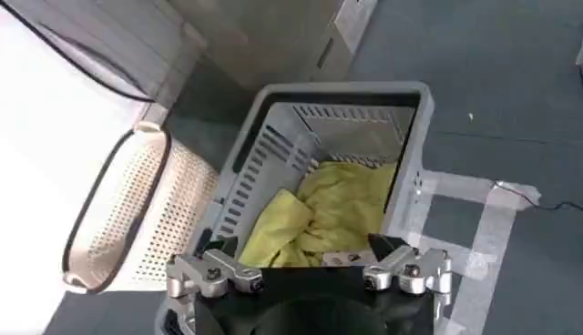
1. Estimate the depth separation of pixel <475, 99> relative to pixel <403, 107>.
14.1 cm.
2. Work out how far pixel <286, 132> is from pixel <243, 253>.
Roughly 22.3 cm.
3. need distance pixel <311, 24> to pixel <423, 178>
My estimate is 36.7 cm.
4. If I drew a straight line from pixel <475, 99> to pixel <148, 119>, how long would it be?
It comes to 98.9 cm.
